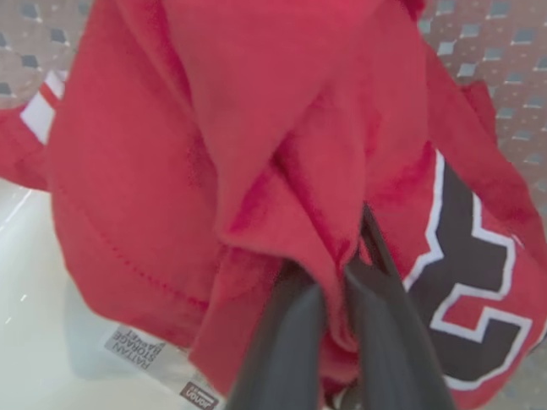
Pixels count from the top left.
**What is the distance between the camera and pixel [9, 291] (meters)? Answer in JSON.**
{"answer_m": 0.188}

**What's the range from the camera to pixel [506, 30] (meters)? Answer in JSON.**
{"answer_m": 0.118}

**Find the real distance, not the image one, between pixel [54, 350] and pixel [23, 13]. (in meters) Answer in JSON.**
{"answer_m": 0.132}

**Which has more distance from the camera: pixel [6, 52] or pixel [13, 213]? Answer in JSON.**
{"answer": "pixel [13, 213]"}

